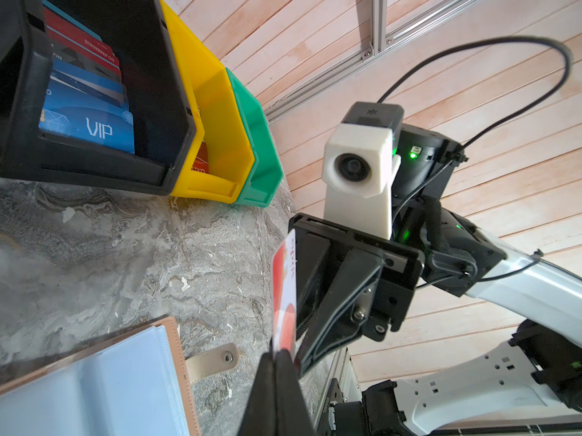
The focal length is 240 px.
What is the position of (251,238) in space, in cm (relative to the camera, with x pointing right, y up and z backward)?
(-7.2, -3.4, -42.9)

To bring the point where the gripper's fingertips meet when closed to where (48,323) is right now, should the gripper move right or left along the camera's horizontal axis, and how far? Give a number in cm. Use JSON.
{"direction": "left", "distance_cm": 14.4}

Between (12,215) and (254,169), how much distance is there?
0.25 meters

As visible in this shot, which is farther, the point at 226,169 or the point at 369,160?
the point at 226,169

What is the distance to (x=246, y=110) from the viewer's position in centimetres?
45.3

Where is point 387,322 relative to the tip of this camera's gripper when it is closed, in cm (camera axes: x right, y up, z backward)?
(7.7, -1.9, -9.1)

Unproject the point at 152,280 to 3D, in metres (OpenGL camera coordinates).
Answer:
(-0.130, -0.055, -0.218)

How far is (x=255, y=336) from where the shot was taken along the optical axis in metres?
0.34

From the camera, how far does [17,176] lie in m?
0.13

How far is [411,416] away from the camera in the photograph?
0.39 m

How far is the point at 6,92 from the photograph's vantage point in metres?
0.13

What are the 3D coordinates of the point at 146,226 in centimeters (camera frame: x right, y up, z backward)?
(-14.4, -0.8, -23.2)

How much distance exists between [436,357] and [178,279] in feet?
2.52

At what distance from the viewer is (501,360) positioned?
14.32 inches

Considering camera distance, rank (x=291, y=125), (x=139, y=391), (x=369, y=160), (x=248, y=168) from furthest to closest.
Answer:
(x=291, y=125), (x=248, y=168), (x=139, y=391), (x=369, y=160)

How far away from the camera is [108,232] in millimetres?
195

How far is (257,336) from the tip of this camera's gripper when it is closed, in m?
0.28

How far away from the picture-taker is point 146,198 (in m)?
0.24

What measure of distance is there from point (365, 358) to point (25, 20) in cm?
90.1

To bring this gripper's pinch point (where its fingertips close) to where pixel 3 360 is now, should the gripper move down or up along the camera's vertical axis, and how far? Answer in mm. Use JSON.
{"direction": "down", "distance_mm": 18}

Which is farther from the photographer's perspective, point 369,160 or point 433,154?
point 433,154

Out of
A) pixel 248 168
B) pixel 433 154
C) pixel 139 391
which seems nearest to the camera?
pixel 139 391

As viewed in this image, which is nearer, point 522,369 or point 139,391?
point 139,391

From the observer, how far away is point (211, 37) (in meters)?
0.54

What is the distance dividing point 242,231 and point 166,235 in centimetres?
16.2

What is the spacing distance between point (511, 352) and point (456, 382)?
8.5 cm

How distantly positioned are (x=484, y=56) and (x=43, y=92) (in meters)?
0.92
